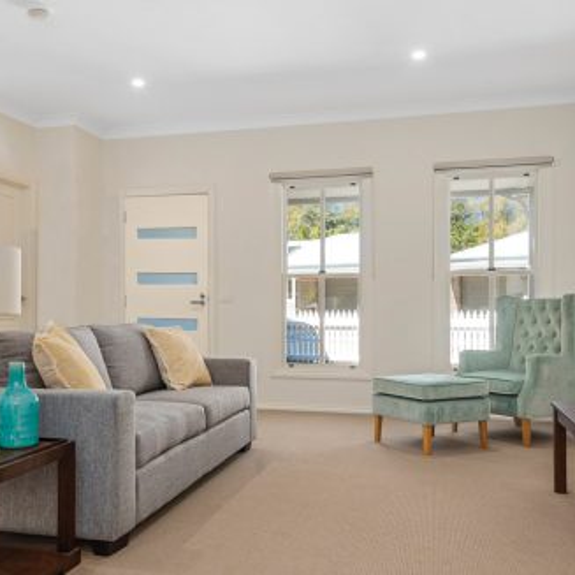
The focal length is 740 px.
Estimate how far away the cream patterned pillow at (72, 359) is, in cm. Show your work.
Edge pixels: (49, 323), (99, 390)
Actual size ≈ 35.4 cm
Apparent size = sqrt((99 - 49)^2 + (390 - 323)^2) = 84 px
Distance from the camera = focal length * actual size / apparent size = 740 * 35.4 / 84 = 311.9 cm
